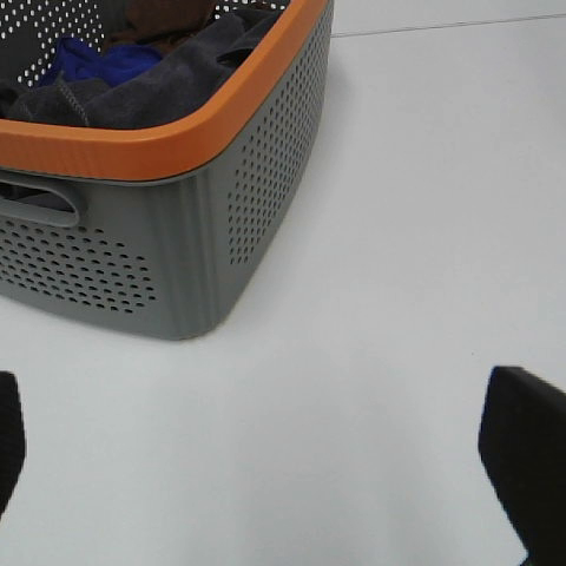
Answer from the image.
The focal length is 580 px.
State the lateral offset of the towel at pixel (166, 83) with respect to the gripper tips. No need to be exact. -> 7 centimeters left to line up with the towel at pixel (166, 83).
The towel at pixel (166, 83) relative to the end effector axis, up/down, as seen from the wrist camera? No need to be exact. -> Nudge it 3 centimeters up.
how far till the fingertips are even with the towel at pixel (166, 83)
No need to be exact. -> 43 centimeters from the fingertips.
